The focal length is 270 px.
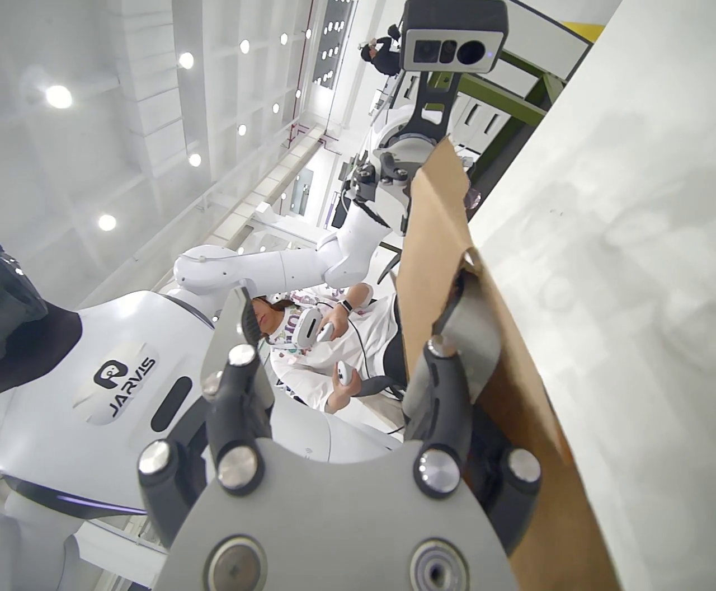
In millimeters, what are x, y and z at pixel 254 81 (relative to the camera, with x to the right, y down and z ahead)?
(-1996, -4233, 5483)

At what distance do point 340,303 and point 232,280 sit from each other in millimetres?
545

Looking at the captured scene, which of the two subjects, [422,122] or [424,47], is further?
[422,122]

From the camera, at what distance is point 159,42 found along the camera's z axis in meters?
3.571

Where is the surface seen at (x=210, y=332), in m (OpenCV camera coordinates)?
(-0.218, 0.081, 0.418)

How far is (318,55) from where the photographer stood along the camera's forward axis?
20.594 feet

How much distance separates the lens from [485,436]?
0.255 feet

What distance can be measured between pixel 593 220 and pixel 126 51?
5.367m

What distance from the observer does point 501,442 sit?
0.247 feet

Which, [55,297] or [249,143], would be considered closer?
[55,297]

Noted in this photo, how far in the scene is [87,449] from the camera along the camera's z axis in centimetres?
26.1

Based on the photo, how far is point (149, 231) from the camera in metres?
4.691

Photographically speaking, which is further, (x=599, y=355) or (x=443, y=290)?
(x=599, y=355)

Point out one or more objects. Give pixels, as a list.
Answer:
- carton panel (438, 223)

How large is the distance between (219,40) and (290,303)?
18.790 ft

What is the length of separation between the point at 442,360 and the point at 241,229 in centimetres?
653.7

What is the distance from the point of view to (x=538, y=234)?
359 millimetres

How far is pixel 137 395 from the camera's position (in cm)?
29.8
